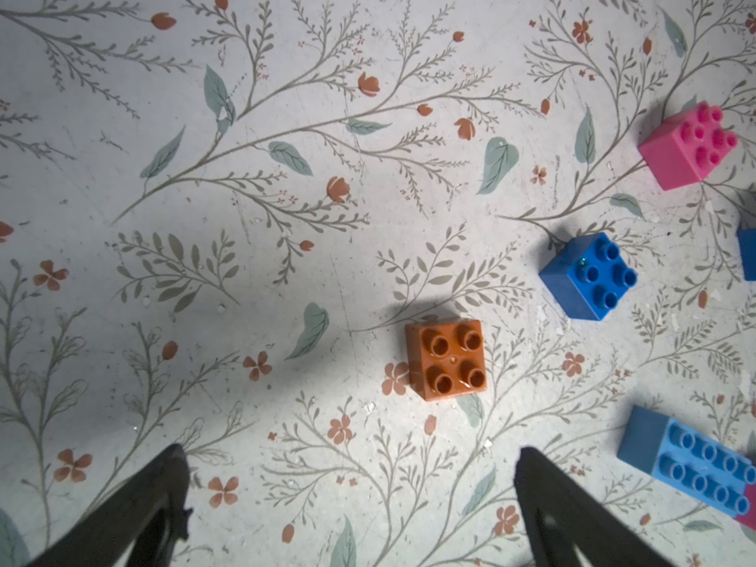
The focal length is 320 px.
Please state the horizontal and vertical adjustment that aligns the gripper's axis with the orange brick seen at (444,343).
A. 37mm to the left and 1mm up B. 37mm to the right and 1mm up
B.
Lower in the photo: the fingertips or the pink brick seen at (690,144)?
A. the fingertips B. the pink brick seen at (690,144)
A.
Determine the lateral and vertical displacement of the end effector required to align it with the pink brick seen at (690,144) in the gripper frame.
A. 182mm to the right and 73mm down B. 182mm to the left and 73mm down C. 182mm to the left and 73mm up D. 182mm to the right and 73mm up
D.
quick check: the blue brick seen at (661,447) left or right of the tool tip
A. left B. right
B.
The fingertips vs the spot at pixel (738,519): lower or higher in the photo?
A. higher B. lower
A.
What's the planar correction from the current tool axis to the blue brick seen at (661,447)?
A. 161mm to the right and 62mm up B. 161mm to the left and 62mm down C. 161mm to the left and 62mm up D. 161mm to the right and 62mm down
D.
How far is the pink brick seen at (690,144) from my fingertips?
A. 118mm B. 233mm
B.
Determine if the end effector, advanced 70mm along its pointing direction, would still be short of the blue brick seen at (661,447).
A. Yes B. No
B.
